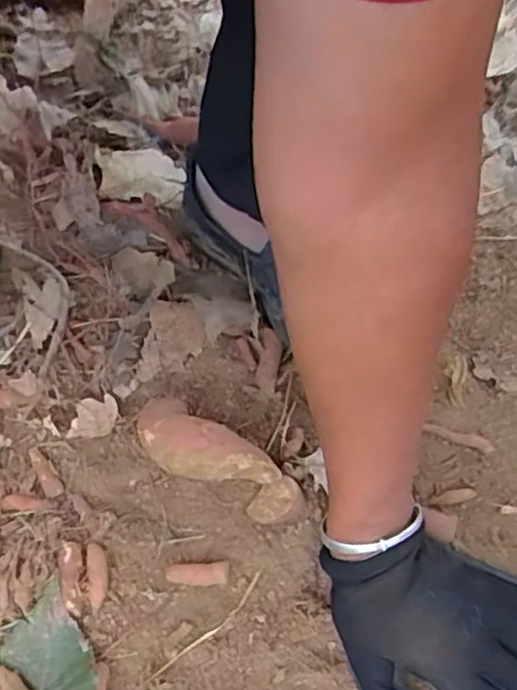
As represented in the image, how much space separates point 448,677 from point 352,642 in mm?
56

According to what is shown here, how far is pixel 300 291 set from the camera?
30.4 centimetres

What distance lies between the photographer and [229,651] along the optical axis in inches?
14.96

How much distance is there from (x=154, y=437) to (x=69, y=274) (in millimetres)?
190

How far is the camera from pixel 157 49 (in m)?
0.71

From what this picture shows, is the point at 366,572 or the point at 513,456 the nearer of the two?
the point at 366,572

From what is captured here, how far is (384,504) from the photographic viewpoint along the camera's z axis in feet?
1.14

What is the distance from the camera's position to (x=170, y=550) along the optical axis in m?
0.42

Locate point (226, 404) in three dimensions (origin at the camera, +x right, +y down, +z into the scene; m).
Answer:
(-0.024, 0.046, 0.492)

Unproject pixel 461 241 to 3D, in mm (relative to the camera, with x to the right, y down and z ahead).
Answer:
(80, -39, 276)

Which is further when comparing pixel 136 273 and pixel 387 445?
pixel 136 273

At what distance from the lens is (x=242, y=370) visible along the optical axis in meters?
0.51

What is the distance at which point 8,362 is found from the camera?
1.661 ft

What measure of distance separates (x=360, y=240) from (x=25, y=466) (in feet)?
1.00

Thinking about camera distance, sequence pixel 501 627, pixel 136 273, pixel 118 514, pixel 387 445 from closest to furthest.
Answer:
pixel 387 445 < pixel 501 627 < pixel 118 514 < pixel 136 273

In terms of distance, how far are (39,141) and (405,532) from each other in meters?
0.46

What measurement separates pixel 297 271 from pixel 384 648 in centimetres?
21.8

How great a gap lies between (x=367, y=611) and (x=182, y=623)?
11.6 centimetres

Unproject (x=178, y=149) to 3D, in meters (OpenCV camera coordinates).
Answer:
(-0.075, -0.175, 0.644)

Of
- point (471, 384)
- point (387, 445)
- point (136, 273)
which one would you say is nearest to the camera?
point (387, 445)

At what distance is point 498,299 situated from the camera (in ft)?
1.80

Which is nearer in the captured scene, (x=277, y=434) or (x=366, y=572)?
(x=366, y=572)

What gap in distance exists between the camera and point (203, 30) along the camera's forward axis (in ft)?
2.34
